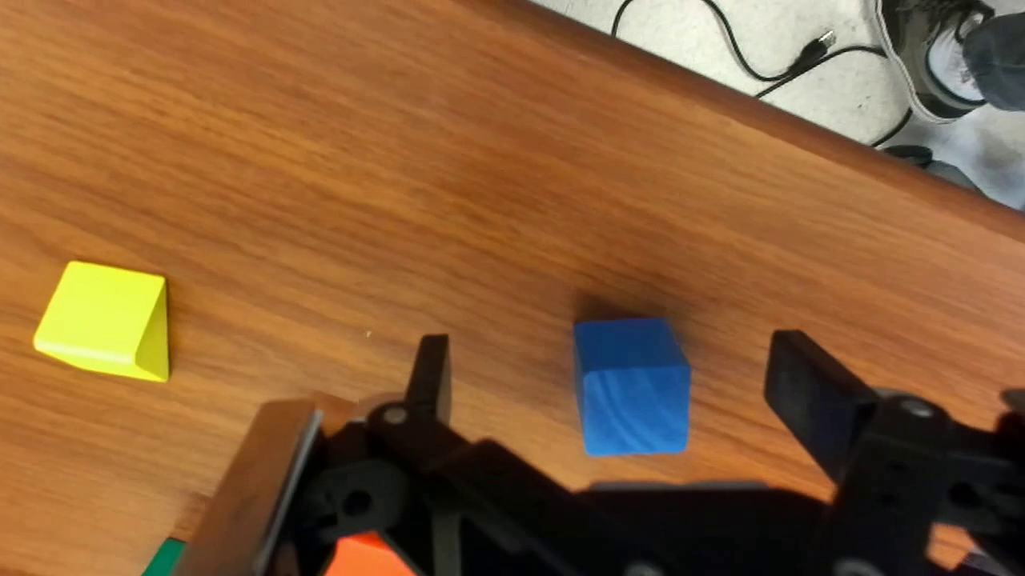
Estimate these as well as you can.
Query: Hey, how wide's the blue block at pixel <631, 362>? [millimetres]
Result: 30 mm
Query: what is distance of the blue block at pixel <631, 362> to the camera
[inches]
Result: 6.2 in
